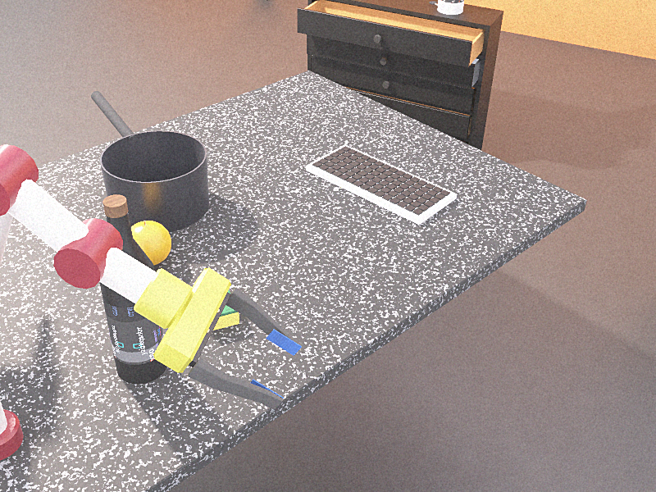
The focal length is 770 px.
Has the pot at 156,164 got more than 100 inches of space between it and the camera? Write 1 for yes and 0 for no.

0

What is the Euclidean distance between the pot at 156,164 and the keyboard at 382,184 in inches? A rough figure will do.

Around 18 inches, point to point.

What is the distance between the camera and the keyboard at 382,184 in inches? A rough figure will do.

That's 63 inches.

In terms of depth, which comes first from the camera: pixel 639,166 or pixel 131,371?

Pixel 131,371.

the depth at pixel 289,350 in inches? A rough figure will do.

I'd say 35 inches.

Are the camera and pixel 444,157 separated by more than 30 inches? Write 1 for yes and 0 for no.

1

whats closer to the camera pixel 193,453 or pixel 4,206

Looks like pixel 4,206.

